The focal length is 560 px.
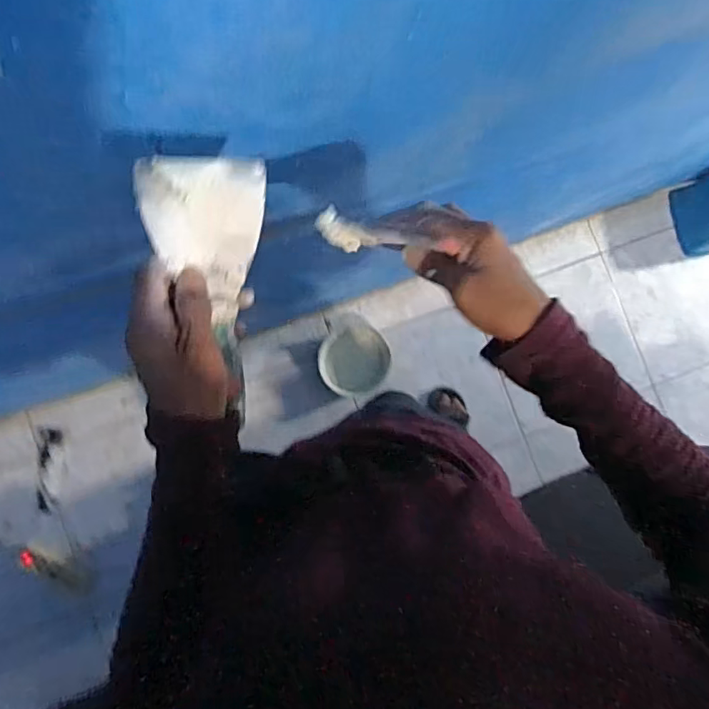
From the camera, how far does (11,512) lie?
145.6 centimetres

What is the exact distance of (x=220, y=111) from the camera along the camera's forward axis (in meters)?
0.424

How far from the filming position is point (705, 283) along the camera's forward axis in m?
1.547

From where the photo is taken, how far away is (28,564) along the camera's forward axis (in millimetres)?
1414

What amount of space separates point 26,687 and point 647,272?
2.024 meters

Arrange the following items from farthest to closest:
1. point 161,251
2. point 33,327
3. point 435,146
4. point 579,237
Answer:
point 579,237
point 33,327
point 435,146
point 161,251

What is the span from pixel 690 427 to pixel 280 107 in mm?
1500

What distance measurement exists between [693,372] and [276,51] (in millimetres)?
1514

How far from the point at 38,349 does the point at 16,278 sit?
19.7cm

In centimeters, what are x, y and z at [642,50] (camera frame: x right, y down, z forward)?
(30.0, -31.6, 57.9)

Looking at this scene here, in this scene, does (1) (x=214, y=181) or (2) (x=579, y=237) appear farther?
(2) (x=579, y=237)

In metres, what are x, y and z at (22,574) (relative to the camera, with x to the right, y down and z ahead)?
(-0.865, 0.572, 1.451)

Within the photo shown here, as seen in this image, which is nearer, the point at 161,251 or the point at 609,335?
the point at 161,251

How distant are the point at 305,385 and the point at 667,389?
993 millimetres

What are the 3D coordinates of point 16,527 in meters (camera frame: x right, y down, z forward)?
(-0.885, 0.451, 1.457)

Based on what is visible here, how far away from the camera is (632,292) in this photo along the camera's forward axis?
1588 mm

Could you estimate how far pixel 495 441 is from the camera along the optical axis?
1.551 m

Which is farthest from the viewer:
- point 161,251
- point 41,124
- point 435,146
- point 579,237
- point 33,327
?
point 579,237

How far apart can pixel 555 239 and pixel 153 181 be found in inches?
56.17

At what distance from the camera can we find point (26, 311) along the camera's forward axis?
4.660ft

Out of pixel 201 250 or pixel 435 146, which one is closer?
pixel 201 250

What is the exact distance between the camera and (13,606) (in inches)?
57.78

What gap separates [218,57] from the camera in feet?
1.191
